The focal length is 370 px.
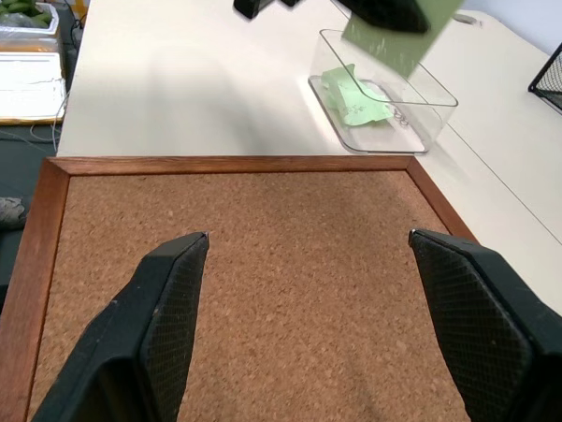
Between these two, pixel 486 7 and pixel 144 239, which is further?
pixel 486 7

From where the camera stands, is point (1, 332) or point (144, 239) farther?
point (144, 239)

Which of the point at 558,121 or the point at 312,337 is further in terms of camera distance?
the point at 558,121

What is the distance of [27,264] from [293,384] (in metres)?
0.147

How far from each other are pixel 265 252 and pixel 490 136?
329 millimetres

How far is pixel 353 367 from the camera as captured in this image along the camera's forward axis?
183 mm

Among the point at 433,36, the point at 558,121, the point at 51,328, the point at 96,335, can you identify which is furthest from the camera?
the point at 558,121

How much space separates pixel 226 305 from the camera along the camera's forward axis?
0.192 m

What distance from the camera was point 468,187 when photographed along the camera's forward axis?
13.20 inches

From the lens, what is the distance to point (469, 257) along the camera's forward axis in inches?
3.03

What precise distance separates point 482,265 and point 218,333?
0.454 feet

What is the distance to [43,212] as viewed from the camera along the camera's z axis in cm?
20.7

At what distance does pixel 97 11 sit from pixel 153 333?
20.06 inches

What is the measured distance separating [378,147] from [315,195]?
112 millimetres

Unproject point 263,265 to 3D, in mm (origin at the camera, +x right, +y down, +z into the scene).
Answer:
(-10, 32, 215)

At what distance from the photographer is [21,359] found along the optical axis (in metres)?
0.154

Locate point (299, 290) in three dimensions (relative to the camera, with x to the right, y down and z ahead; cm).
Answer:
(1.1, 4.5, 20.7)

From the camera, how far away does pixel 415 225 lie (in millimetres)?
268

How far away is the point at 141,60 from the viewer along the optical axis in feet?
1.246

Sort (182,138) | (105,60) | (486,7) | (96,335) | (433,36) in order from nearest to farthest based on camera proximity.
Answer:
1. (96,335)
2. (433,36)
3. (182,138)
4. (105,60)
5. (486,7)

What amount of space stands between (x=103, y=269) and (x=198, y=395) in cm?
8.4

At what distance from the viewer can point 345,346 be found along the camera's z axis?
19.0 centimetres

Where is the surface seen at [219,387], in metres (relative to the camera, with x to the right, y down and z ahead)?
(-0.028, 0.080, 0.163)
